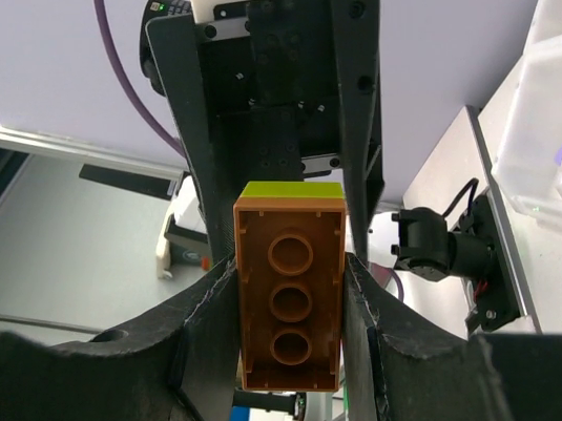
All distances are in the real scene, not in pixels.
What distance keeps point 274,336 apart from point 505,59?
698 millimetres

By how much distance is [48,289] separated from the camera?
267.8cm

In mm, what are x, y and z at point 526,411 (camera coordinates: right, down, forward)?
(18, 15, 29)

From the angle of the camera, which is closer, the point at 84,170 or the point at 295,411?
the point at 84,170

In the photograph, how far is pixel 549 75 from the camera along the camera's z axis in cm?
43.3

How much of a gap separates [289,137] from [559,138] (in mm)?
416

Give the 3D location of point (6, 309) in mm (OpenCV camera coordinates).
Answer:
(-1660, 598, 2602)

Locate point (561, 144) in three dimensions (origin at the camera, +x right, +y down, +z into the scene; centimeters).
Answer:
(32.9, -7.8, 45.9)

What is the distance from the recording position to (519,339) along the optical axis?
0.108ft

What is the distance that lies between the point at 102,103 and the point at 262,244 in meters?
0.778

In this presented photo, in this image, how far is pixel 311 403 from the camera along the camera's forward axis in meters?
1.110

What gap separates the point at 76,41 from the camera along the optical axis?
27.21 inches

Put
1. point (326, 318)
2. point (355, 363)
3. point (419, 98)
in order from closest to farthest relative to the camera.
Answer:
point (355, 363) → point (326, 318) → point (419, 98)

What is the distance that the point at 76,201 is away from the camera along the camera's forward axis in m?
2.972

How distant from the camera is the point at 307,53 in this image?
0.587 feet

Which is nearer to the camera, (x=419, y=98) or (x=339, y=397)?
(x=419, y=98)

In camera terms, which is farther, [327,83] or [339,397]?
[339,397]

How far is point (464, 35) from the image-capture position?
0.621 metres

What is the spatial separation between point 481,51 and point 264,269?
67.1cm

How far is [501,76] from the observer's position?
0.668 m

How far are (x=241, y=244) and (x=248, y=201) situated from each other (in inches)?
0.50

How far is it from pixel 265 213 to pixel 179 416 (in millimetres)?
60

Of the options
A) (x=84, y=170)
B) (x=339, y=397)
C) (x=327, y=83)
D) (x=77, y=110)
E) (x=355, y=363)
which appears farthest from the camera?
(x=339, y=397)
